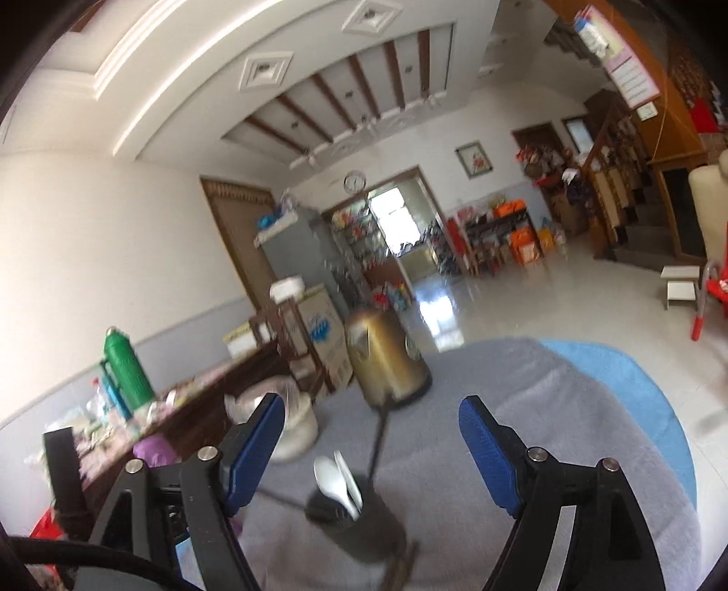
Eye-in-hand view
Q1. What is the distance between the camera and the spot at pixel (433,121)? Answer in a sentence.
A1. Relative to the camera, the spot at pixel (433,121) sits at a depth of 3.73 m.

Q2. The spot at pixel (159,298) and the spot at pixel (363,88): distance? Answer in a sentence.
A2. Going straight from the spot at pixel (159,298) to the spot at pixel (363,88) covers 2.96 m.

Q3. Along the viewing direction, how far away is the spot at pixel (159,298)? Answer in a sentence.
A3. From where the picture was taken, the spot at pixel (159,298) is about 1.56 m away.

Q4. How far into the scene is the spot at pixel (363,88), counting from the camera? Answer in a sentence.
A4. Measured from the camera, the spot at pixel (363,88) is 2.37 m away.

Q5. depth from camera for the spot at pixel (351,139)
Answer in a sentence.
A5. The spot at pixel (351,139) is at a depth of 3.59 m.

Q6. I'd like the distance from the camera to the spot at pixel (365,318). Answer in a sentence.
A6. The spot at pixel (365,318) is at a depth of 0.56 m.

